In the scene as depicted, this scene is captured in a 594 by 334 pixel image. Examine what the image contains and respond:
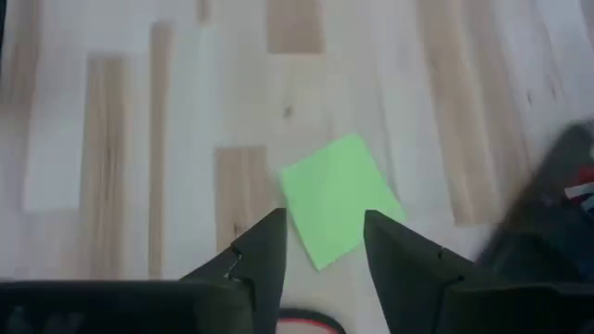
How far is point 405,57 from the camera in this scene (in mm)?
255

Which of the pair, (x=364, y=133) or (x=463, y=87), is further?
(x=463, y=87)

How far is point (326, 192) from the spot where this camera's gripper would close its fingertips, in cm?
11.2

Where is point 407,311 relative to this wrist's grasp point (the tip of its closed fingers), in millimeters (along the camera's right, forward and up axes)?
(16, -36, -16)

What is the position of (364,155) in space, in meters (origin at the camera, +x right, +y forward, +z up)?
(0.050, 0.229, 0.011)

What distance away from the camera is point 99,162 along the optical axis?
0.20m

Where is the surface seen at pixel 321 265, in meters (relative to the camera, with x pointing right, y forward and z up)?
(0.016, 0.210, -0.067)

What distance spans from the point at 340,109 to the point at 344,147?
0.104 feet

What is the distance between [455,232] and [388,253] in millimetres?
176

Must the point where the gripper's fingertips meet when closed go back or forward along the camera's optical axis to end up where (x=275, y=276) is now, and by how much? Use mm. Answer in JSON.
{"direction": "back", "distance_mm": 29}

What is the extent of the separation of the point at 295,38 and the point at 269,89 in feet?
0.17

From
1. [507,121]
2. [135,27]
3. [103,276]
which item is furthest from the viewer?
[507,121]

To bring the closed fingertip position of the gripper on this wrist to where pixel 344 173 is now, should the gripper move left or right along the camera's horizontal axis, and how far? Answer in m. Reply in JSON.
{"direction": "right", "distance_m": 0.024}

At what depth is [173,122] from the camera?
8.55 inches

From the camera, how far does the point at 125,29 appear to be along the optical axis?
227 mm

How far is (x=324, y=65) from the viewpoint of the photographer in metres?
0.24

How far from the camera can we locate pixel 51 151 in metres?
0.20

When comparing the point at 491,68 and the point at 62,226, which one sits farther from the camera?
the point at 491,68

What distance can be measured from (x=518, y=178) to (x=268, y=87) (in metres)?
0.22

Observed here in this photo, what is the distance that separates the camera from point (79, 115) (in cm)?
20.9

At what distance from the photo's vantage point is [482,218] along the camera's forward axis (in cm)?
23.5

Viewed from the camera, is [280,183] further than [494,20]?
No

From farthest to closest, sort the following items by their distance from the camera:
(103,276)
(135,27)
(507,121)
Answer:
(507,121), (135,27), (103,276)

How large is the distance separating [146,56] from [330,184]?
0.17m

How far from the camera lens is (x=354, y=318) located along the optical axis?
20.7cm

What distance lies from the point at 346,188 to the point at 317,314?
0.09m

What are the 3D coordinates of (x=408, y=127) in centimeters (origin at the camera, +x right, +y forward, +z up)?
(8.9, 24.2, 3.4)
